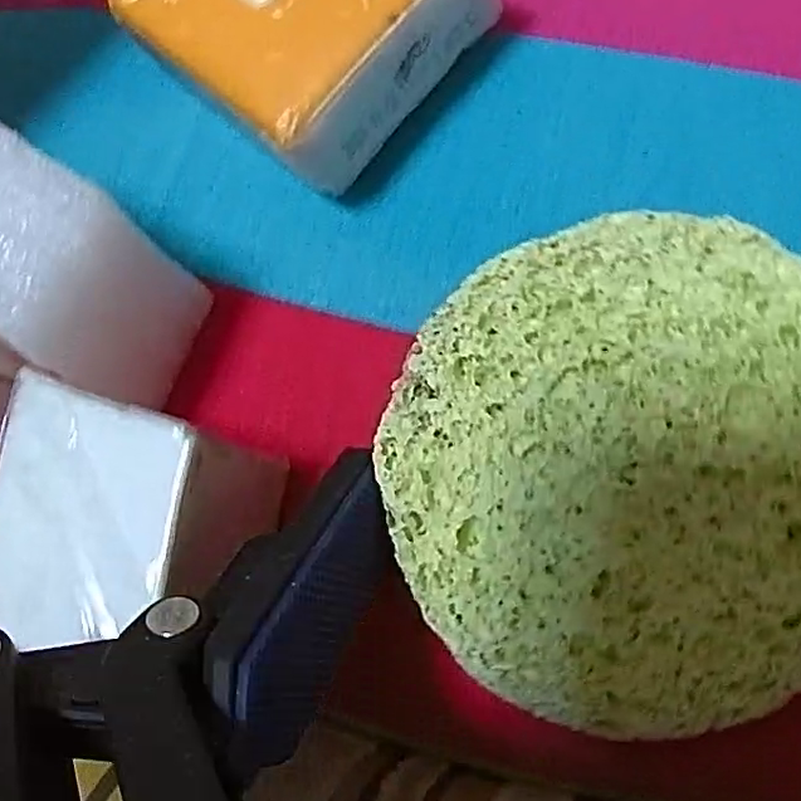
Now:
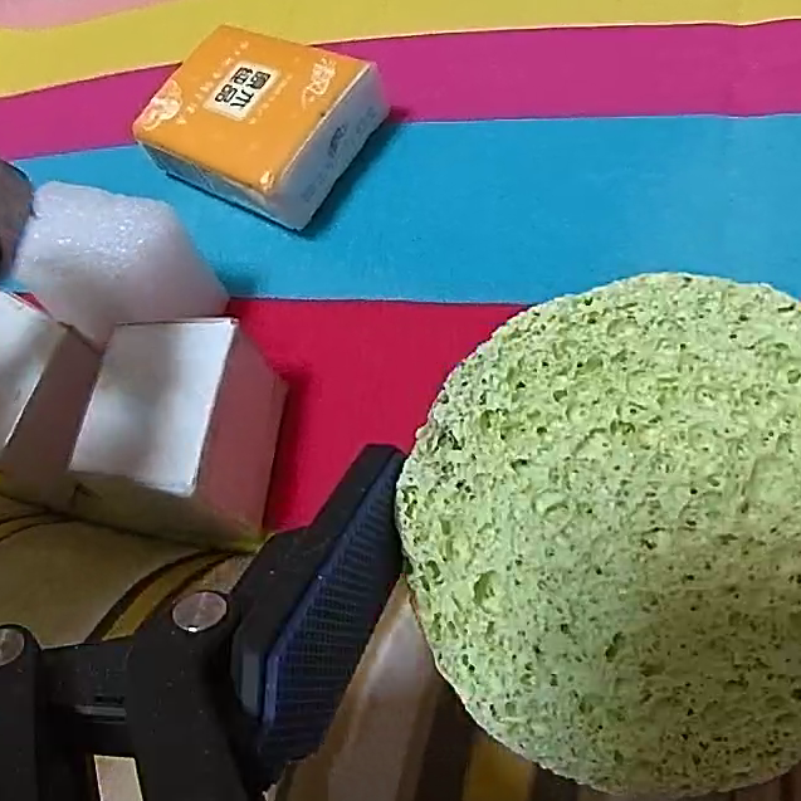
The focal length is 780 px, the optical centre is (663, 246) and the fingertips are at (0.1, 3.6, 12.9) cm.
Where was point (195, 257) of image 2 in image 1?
[150, 256]
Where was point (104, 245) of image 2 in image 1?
[7, 246]
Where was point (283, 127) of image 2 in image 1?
[325, 31]
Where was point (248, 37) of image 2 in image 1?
out of view
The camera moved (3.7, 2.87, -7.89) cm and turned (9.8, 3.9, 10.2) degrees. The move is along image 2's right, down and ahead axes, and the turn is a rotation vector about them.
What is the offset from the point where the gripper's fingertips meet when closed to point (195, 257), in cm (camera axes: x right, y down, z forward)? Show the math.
Match in image 1: (150, 256)
Lens distortion: large, but it mostly cancels out here
Without the rotation = (150, 256) rotated by (-9.8, -3.9, -10.2) degrees = (78, 498)
Shift in y = 498 - 257 = 241 px
Pixels from centre = 498 - 246 = 252 px
Depth = (focal length × move down - pixels from centre × move ahead) / shift = (780 × 2.87 - 252 × (-7.89)) / 241 = (2238.6 - (-1988.28)) / 241 = 4226.88 / 241 = 17.5 cm
Right of the camera ≈ -12.0 cm
Down from the camera ≈ 0.3 cm
From the fingertips = (right, down, depth) - fingertips = (-12.0, 0.3, 17.5) - (0.1, 3.6, 12.9) = (-12.1, -3.3, 4.6) cm
Would closing now pinch that exact spot? no
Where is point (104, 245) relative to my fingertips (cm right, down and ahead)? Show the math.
Match in image 1: (7, 246)
Lens distortion: large, but it mostly cancels out here
Without the rotation = (7, 246) rotated by (-9.8, -3.9, -10.2) degrees = (-86, 518)
Shift in y = 518 - 245 = 273 px
Pixels from centre = 518 - 246 = 272 px
Depth = (focal length × move down - pixels from centre × move ahead) / shift = (780 × 2.87 - 272 × (-7.89)) / 273 = (2238.6 - (-2146.08)) / 273 = 4384.68 / 273 = 16.1 cm
Right of the camera ≈ -14.2 cm
Down from the camera ≈ 0.0 cm
From the fingertips = (right, down, depth) - fingertips = (-14.2, 0.0, 16.1) - (0.1, 3.6, 12.9) = (-14.3, -3.6, 3.2) cm
Would closing now pinch that exact spot? no
